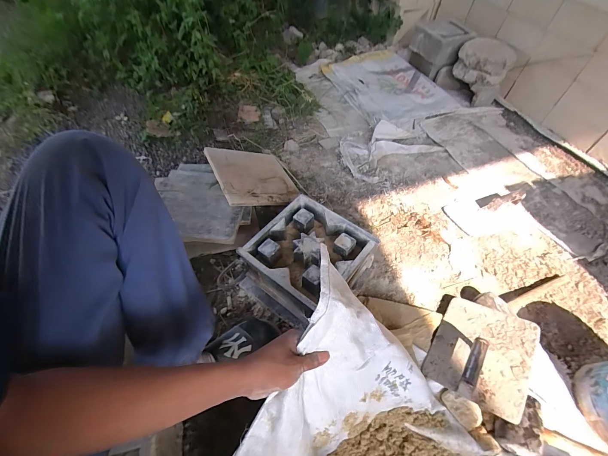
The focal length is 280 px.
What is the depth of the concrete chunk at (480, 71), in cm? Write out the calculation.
Edges: (506, 43), (471, 106)
True size ≈ 31.0 cm
Size in pixels = √((506 − 471)² + (106 − 43)²) = 72 px
Distance = focal length × true size / size in pixels = 280 × 31.0 / 72 = 120.6 cm
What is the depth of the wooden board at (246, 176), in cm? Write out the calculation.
Edges: (203, 149), (299, 193)
True size ≈ 32.6 cm
Size in pixels = √((299 − 203)² + (193 − 149)²) = 106 px
Distance = focal length × true size / size in pixels = 280 × 32.6 / 106 = 86.1 cm
